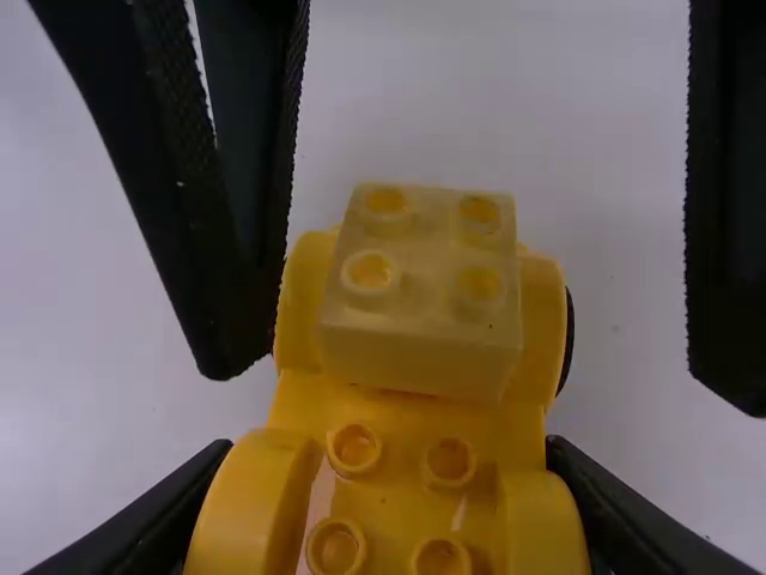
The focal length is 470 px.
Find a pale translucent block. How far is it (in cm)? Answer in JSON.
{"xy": [423, 294], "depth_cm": 7.8}
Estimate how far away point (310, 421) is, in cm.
8.6
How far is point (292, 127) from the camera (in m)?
0.075
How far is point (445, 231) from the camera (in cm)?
8.3
